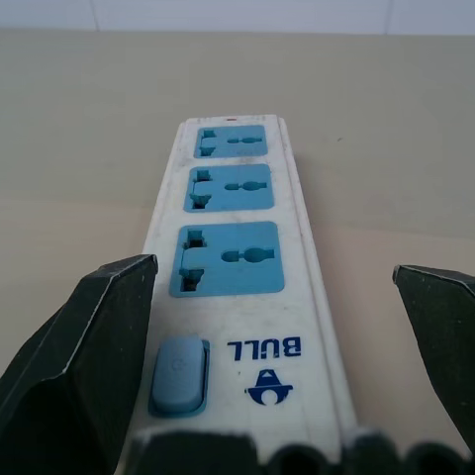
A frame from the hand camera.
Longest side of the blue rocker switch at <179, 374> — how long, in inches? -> About 0.7 in.
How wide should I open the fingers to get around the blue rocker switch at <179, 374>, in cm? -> About 1.2 cm.
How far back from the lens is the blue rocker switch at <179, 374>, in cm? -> About 8.6 cm.
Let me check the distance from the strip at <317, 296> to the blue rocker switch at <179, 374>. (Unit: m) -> About 0.041 m.
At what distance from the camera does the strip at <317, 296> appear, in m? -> About 0.105 m.
